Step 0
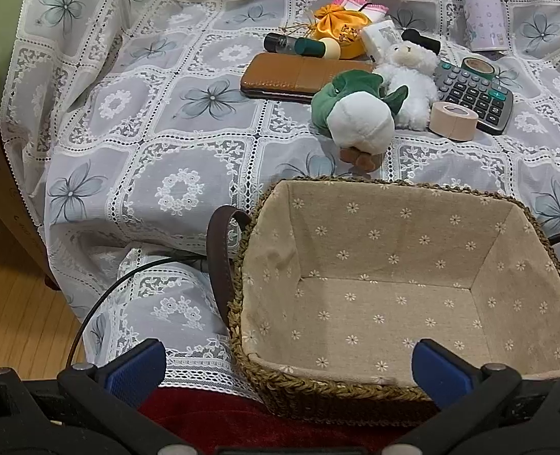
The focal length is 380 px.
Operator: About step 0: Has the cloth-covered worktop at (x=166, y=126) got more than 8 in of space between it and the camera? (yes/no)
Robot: Yes.
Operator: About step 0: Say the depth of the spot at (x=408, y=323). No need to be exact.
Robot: Around 12 in.
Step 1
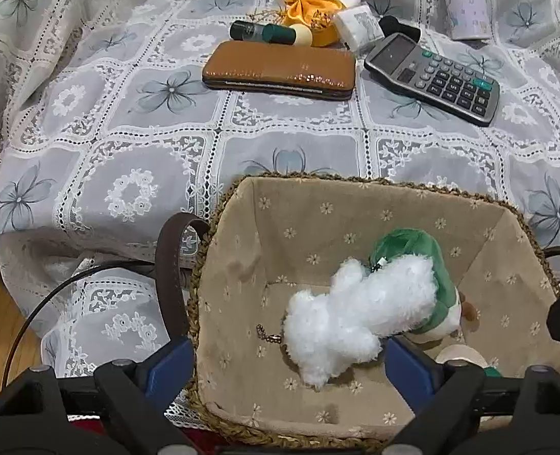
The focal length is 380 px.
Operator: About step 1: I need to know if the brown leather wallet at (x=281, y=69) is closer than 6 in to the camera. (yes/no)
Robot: No.
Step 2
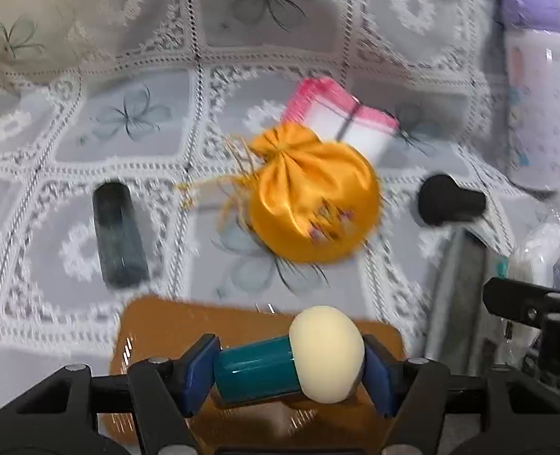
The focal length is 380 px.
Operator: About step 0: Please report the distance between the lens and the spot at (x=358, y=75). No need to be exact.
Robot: 13 in.
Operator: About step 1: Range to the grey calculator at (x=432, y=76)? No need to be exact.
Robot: Maybe 15 in.
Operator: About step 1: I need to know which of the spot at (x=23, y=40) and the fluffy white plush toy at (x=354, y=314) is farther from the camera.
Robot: I think the spot at (x=23, y=40).
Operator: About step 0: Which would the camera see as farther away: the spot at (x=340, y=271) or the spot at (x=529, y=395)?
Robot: The spot at (x=340, y=271) is further away.
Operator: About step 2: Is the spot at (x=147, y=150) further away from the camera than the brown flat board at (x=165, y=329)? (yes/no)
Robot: Yes.
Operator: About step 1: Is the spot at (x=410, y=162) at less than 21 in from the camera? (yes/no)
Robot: Yes.
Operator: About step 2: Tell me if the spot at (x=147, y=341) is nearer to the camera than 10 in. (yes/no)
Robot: Yes.
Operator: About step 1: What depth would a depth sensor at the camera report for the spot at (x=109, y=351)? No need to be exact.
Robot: It's 9 in away.
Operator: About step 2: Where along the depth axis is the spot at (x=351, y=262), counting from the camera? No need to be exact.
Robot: That's 10 in.
